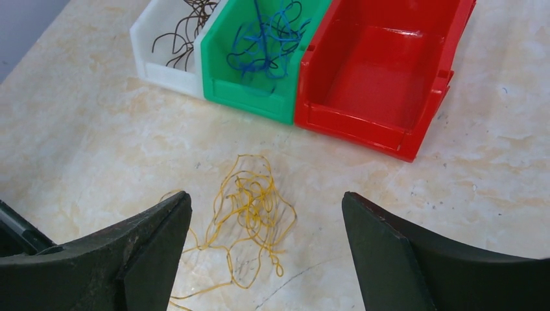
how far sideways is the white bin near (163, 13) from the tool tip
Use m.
0.146 metres to the left
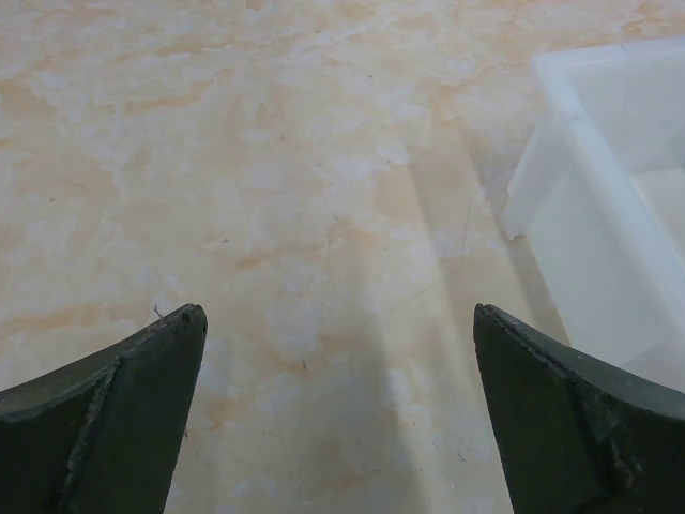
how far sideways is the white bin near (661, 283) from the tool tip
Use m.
0.093 metres to the right
